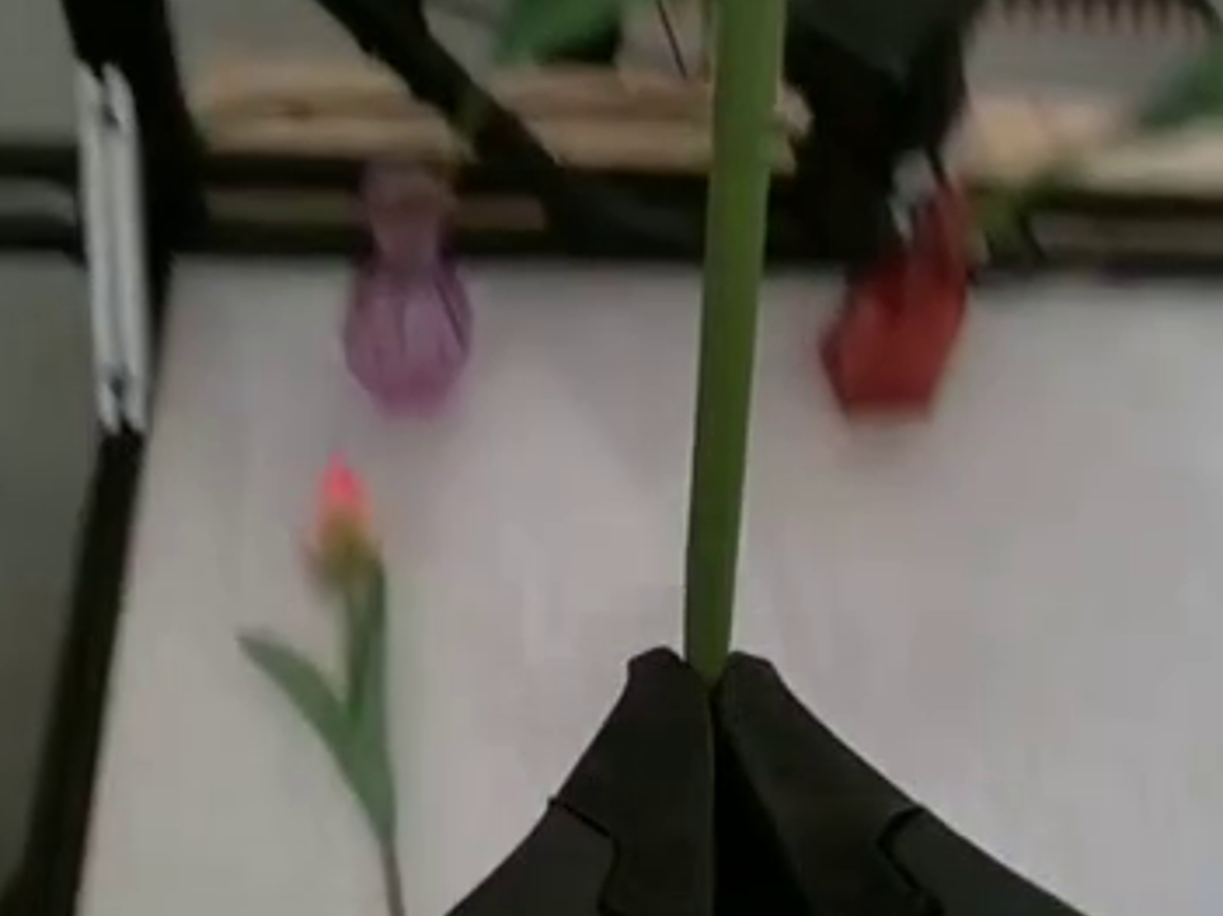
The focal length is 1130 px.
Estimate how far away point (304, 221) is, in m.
0.590
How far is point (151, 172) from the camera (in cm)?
53.2
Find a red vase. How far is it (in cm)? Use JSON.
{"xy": [886, 343], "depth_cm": 54.9}
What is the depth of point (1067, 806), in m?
0.466
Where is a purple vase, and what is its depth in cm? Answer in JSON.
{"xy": [409, 329], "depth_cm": 49.7}
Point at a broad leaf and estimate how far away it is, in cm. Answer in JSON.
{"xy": [562, 12], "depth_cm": 35.5}
